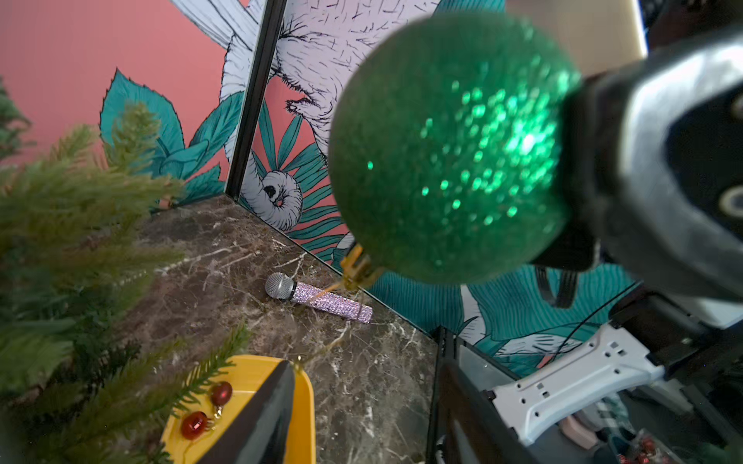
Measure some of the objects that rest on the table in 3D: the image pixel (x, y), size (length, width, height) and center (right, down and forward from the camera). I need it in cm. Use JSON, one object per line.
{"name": "pink glitter microphone", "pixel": [279, 285], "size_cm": [23.9, 2.8, 4.7], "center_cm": [-10.9, 14.3, 57.0]}

